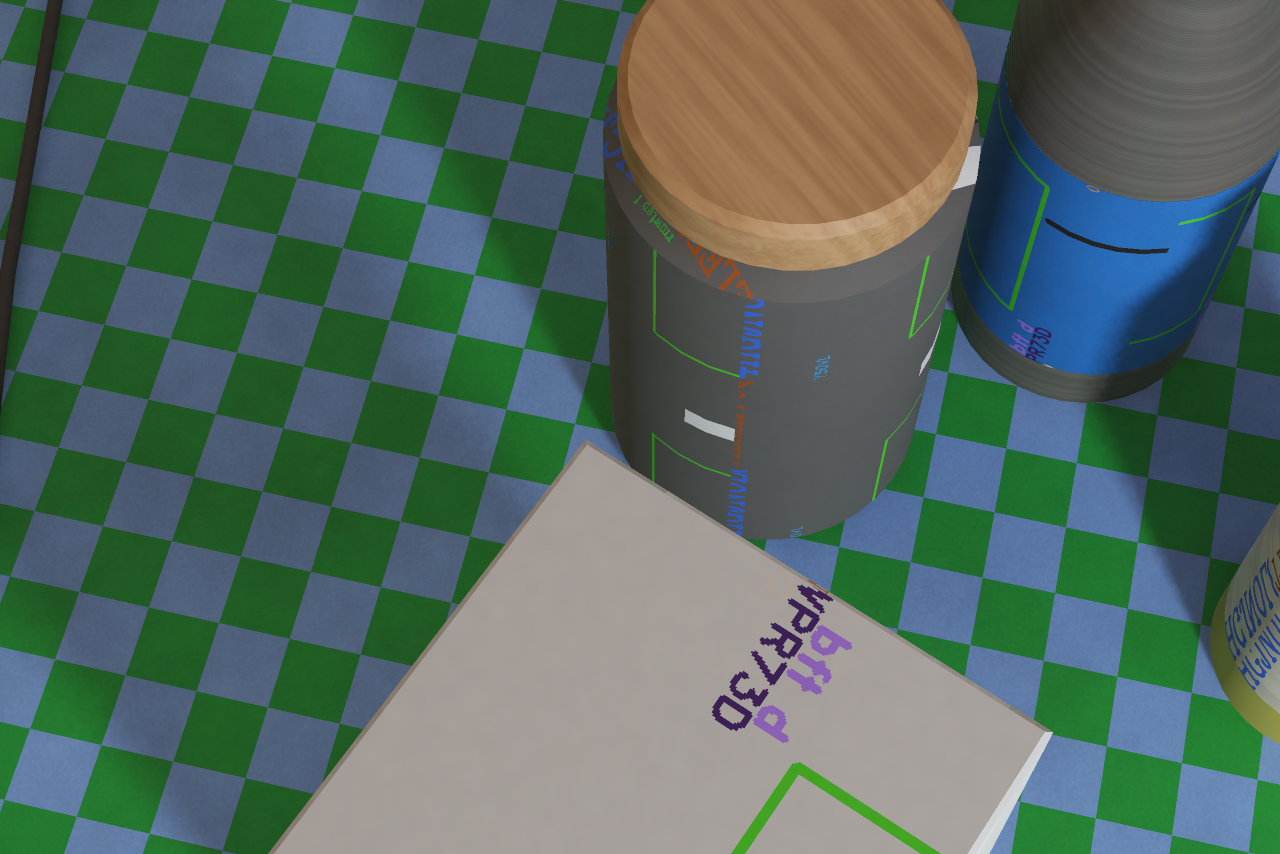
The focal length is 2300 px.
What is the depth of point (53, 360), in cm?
54.4
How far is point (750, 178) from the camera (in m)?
0.404
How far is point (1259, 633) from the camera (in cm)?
47.7
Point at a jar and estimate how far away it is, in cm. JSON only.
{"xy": [782, 246], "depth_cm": 40.4}
